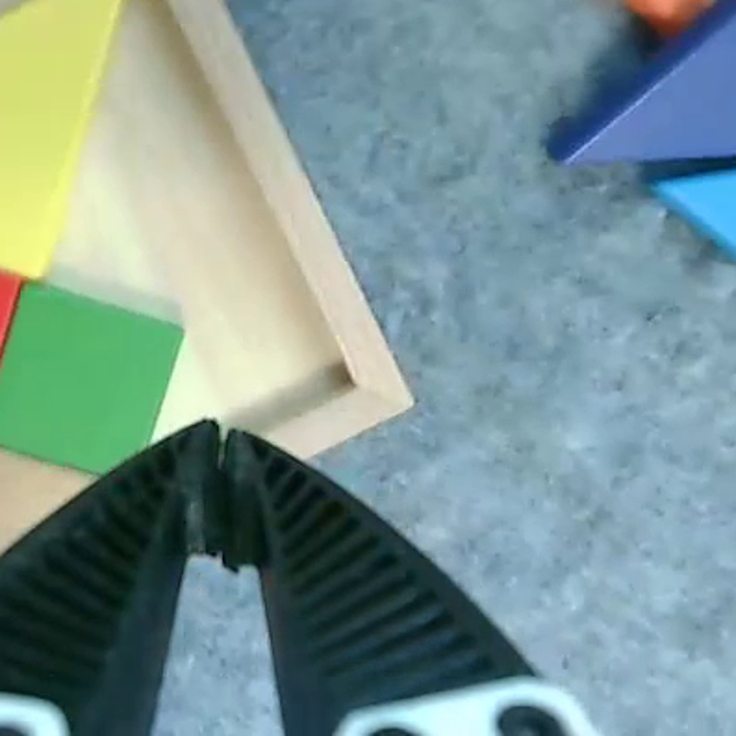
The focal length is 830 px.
- depth reading for the dark blue triangle seen at [729, 88] (centimetres): 17.0
- the green square seen at [86, 364] camera range (centimetres): 17.9
- estimated width of the green square seen at [86, 364] (centimetres): 3.5
